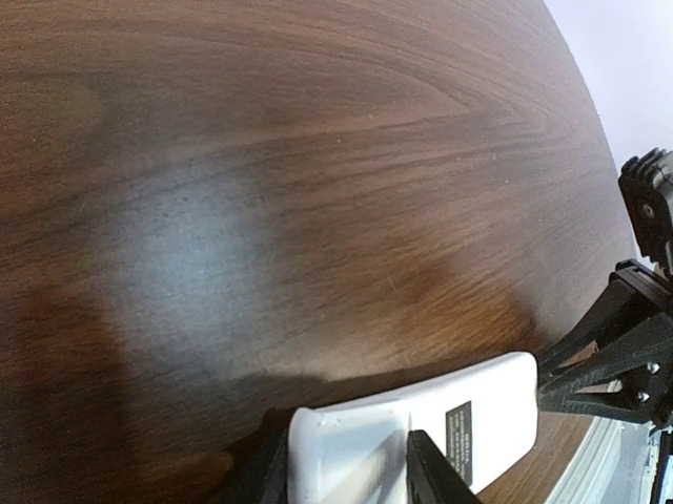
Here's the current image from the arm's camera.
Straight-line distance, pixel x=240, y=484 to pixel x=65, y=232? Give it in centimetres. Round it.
7 centimetres

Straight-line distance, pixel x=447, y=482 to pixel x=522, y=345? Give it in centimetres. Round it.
14 centimetres

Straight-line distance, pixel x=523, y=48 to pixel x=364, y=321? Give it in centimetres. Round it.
33 centimetres

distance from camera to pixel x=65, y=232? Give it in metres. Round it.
0.07 metres

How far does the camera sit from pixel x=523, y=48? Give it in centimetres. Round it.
28 centimetres

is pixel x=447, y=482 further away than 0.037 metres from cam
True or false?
true

